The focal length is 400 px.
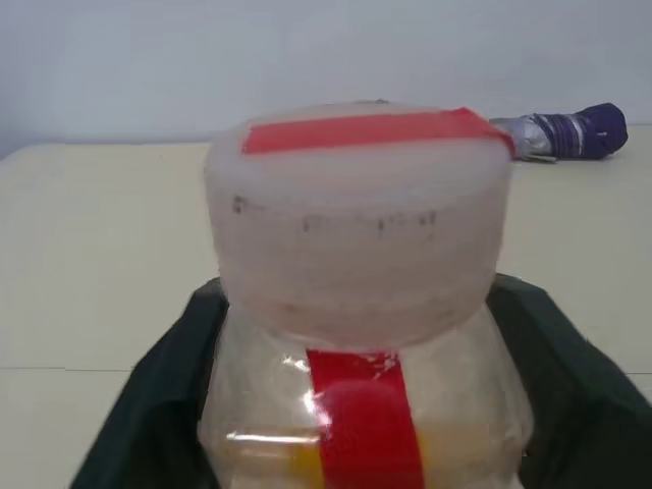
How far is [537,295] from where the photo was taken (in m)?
0.07

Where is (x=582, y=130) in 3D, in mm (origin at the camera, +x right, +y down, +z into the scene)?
(264, -119, 412)

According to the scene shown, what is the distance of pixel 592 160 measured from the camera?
43.0 cm

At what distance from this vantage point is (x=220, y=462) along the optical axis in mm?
61

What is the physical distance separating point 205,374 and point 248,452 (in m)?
0.01

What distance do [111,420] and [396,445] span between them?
0.138 ft

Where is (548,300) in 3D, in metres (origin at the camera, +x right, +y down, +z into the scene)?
(0.041, 0.010, 0.074)

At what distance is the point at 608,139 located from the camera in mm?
410

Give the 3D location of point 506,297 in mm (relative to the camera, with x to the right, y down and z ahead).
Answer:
(34, 10, 75)

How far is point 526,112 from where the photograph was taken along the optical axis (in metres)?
0.51

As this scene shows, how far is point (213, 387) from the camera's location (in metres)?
0.07

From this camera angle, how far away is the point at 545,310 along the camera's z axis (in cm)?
7.1

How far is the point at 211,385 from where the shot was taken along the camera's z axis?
65 mm

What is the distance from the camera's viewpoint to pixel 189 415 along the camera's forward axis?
0.199ft
